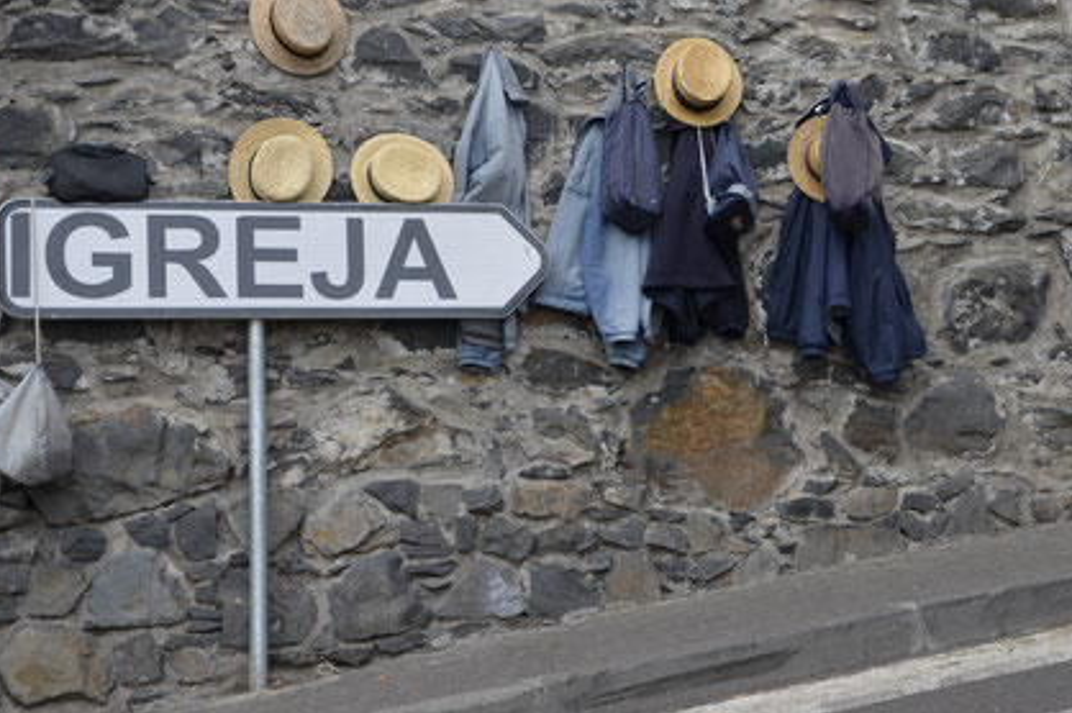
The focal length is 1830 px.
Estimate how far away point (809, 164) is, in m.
7.645
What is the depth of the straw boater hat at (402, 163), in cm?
707.8
